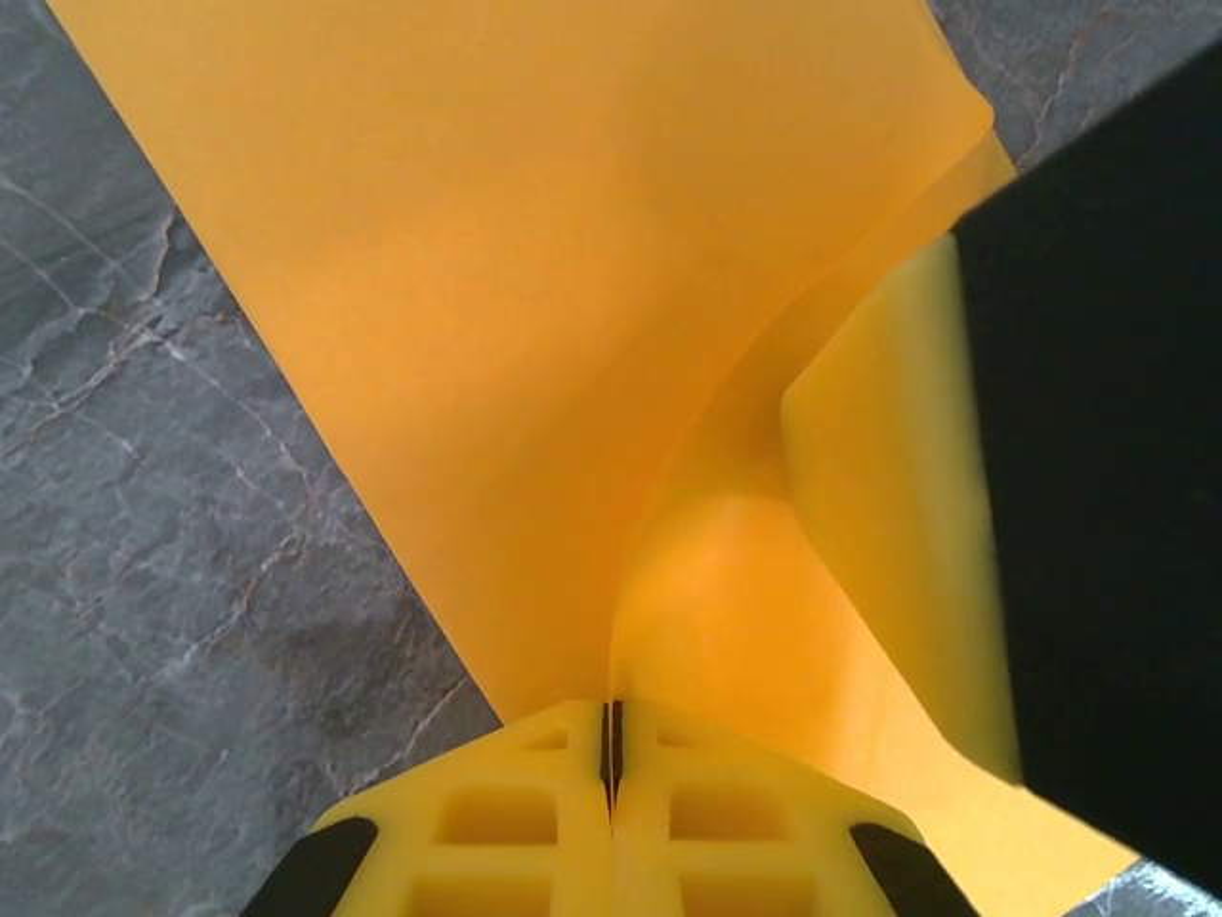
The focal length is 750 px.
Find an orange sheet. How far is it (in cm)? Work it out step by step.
Position in the image: (541, 243)
Endpoints: (398, 554), (1005, 174)
Size in the image = √((1005 − 398)² + (554 − 174)²) = 716 px
Real size ≈ 9.3 cm
Depth = focal length × real size / size in the image = 750 × 9.3 / 716 = 9.7 cm
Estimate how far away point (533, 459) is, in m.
0.092
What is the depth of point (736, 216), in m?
0.095
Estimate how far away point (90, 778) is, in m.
0.087
